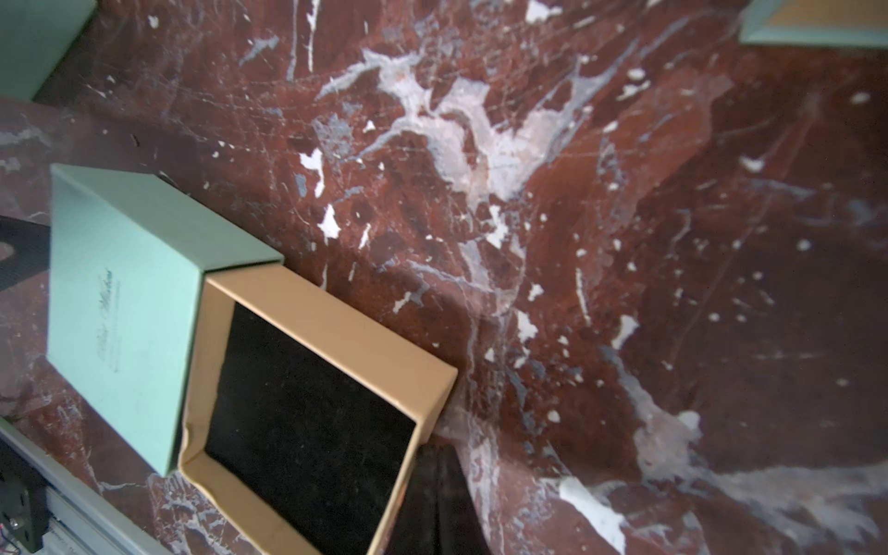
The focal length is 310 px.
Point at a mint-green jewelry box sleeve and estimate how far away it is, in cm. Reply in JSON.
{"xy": [140, 241], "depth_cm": 11.3}
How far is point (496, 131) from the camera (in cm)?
9.8
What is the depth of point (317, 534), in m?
0.124
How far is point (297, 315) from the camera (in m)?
0.107
